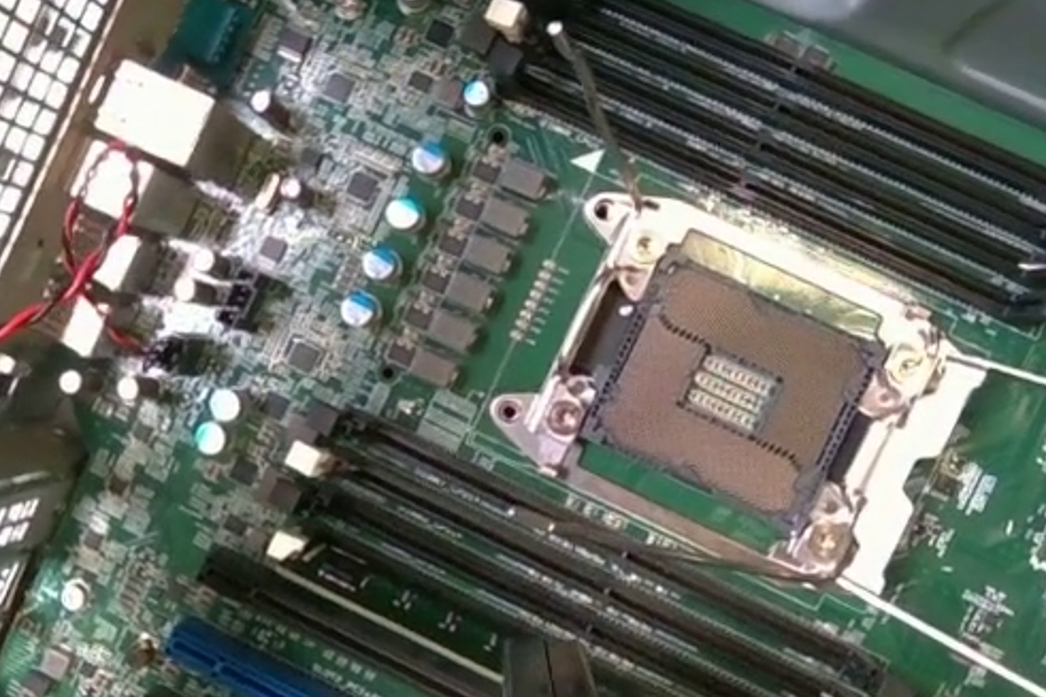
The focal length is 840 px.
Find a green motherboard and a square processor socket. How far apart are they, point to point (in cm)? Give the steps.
Green motherboard: pixel (1021, 568), depth ≈ 20.4 cm
Square processor socket: pixel (731, 391), depth ≈ 20.9 cm
Offset across the image ≈ 8.3 cm
Depth offset = 20.9 - 20.4 = 0.5 cm
Straight-line distance = √(offset across the image² + depth offset²) = √(8.3² + 0.5²) = 8.3 cm
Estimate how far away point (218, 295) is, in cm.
21.9
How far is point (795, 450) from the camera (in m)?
0.207
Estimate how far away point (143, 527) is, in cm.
22.1
